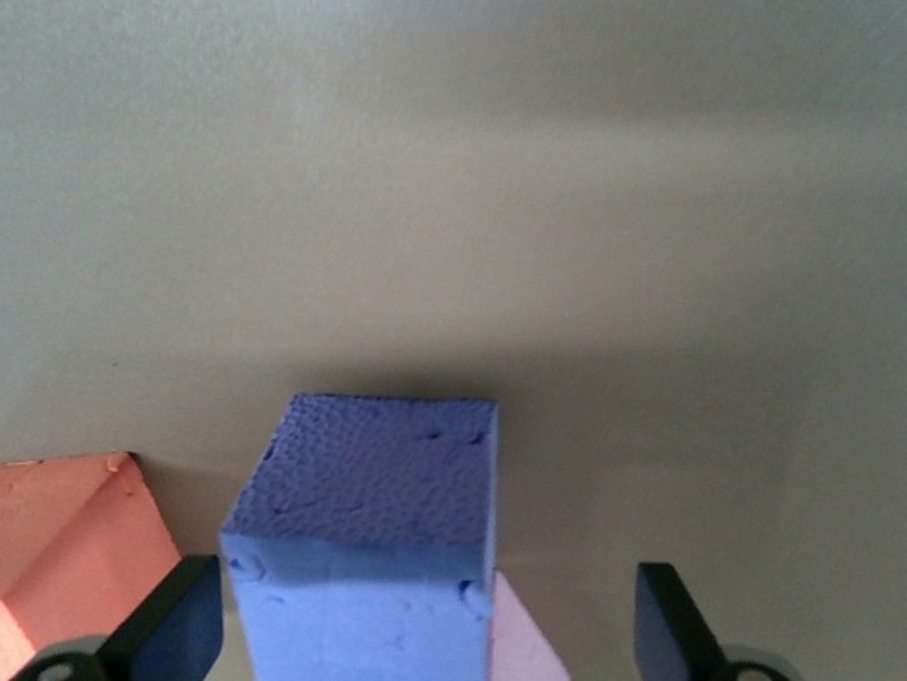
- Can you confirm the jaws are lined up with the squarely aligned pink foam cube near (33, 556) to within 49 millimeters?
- No.
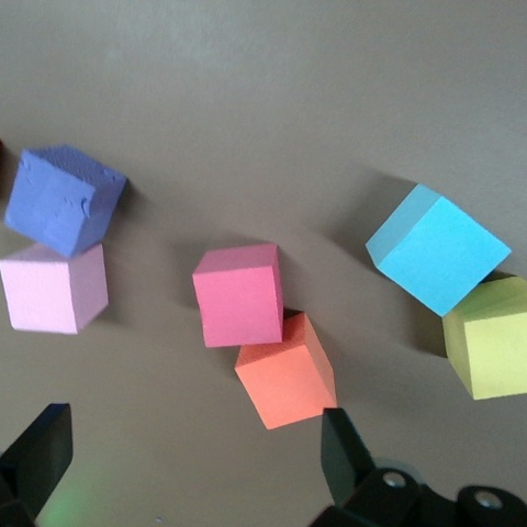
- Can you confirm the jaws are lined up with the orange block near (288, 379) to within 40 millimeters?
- No.
